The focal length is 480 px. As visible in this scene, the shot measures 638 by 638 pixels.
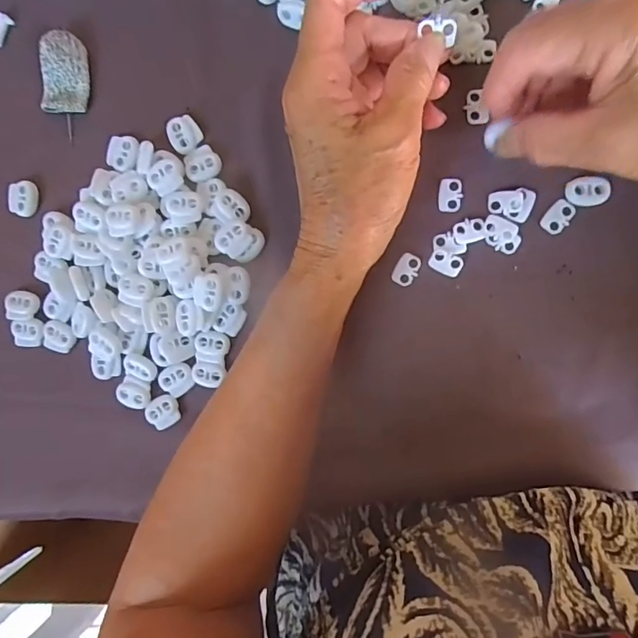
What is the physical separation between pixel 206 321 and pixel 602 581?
0.775 feet

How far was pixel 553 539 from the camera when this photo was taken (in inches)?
8.59

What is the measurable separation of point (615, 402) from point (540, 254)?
9.3cm

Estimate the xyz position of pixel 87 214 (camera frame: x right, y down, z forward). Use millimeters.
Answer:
(-143, -64, 298)

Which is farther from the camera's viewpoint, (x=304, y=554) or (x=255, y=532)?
(x=304, y=554)

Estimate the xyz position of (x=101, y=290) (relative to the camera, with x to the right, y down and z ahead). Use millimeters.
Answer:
(-137, -18, 305)

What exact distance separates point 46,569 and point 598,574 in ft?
2.596

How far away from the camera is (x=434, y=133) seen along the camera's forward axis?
27.5cm

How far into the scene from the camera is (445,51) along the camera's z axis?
0.232m

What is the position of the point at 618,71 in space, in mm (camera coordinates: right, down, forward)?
(118, -98, 191)

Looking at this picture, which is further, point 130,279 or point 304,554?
point 304,554

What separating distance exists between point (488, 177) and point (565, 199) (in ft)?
0.142

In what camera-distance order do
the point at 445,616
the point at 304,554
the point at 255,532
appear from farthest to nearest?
the point at 304,554 > the point at 255,532 > the point at 445,616

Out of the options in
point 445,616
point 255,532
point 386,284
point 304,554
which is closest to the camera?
point 445,616

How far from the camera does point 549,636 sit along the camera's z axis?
183 millimetres

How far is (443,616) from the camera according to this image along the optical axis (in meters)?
0.195

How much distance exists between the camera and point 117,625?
9.87 inches

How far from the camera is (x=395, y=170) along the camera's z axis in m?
0.216

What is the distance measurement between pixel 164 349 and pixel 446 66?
0.764ft

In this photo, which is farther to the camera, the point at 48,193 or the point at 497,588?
the point at 48,193

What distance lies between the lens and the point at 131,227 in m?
0.288

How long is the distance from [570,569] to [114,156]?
1.078 feet

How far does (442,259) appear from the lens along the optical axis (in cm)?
27.8
